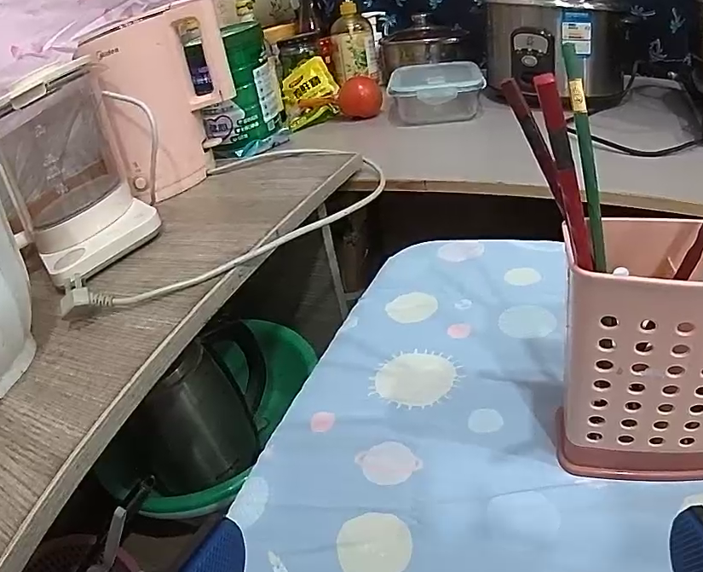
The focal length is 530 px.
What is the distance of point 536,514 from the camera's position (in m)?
0.271

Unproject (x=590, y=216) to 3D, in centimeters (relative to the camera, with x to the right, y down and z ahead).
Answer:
(12.4, -3.9, 25.5)

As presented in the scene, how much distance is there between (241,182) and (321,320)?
0.246m

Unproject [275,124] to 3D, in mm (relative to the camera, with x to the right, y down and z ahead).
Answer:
(-129, -262, 819)

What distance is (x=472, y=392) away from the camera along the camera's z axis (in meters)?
0.368

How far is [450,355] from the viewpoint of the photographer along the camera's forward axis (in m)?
0.409

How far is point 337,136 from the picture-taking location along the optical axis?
2.684ft

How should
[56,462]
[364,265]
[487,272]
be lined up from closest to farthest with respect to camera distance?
1. [56,462]
2. [487,272]
3. [364,265]

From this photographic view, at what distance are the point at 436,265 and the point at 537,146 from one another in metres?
0.340

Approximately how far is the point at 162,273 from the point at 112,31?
33.3cm

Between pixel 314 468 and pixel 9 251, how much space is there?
308mm

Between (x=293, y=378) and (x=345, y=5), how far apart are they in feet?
2.348

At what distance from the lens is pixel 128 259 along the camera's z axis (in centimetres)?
53.0

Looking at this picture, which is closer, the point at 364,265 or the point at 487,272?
the point at 487,272

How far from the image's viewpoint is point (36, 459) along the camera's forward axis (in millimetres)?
306

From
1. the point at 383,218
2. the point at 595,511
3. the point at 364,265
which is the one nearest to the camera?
the point at 595,511

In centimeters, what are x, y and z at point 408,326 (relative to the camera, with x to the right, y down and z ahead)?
(4.9, 3.5, 44.9)

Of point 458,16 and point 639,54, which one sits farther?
point 458,16

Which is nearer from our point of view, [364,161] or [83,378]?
[83,378]

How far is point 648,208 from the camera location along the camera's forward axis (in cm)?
50.6

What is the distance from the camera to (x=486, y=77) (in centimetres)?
92.1

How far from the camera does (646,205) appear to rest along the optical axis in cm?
50.5

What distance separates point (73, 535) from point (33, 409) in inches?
11.58
